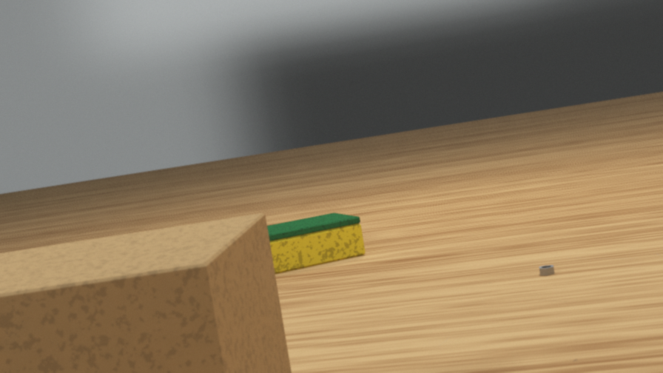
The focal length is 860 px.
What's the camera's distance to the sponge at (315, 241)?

Approximately 30 in.

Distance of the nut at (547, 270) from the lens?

Estimated at 23 in.

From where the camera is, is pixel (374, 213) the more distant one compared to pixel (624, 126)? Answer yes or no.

no

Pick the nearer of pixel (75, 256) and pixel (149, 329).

Going with pixel (149, 329).

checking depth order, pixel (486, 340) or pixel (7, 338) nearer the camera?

That's pixel (7, 338).

